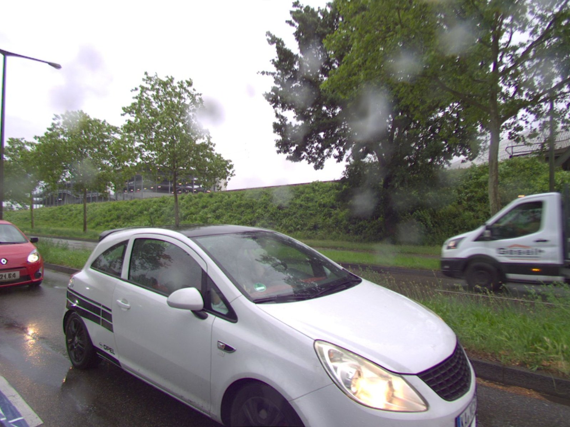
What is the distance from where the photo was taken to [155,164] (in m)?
22.6

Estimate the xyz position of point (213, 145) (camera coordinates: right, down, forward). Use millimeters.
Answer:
(-4341, -3975, 21276)

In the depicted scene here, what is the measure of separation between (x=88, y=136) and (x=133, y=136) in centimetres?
1247

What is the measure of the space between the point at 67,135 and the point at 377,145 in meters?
27.4

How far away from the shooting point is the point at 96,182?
30952 mm

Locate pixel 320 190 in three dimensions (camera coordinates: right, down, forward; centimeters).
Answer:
(366, -237, 3711)

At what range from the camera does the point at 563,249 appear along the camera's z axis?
727 cm

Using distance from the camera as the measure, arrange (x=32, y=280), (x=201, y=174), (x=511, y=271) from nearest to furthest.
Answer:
(x=32, y=280), (x=511, y=271), (x=201, y=174)

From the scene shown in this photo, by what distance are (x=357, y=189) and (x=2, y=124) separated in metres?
20.8

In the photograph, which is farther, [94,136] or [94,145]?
[94,145]

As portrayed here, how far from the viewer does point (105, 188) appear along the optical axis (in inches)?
1326

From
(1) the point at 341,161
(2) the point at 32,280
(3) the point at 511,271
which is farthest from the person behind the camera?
(1) the point at 341,161

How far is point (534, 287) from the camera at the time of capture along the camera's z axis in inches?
296

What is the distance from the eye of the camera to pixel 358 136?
20.4 m

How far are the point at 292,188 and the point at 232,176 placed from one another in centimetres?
1492

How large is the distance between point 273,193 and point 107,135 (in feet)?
57.9

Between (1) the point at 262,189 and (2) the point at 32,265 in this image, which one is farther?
(1) the point at 262,189

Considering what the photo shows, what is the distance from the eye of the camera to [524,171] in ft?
86.3

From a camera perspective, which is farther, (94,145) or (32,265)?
(94,145)

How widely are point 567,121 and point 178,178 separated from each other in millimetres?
22429

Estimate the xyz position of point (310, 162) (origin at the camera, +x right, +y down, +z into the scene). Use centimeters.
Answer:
(190, -370, 2666)

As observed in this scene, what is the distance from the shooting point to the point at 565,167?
27.5m

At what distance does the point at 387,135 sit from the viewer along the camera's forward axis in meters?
20.4
